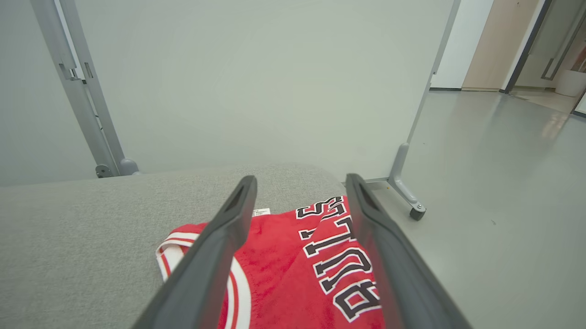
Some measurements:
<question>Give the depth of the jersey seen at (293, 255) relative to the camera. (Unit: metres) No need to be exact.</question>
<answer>0.21 metres</answer>
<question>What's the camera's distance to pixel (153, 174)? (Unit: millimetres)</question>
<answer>392 millimetres</answer>
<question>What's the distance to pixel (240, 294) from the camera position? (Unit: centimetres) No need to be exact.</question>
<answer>18 centimetres</answer>
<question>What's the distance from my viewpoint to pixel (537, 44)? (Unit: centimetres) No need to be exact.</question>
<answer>287 centimetres</answer>
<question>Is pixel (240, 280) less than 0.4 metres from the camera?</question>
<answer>yes</answer>
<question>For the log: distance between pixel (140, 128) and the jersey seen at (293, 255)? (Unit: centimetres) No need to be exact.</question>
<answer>60 centimetres</answer>
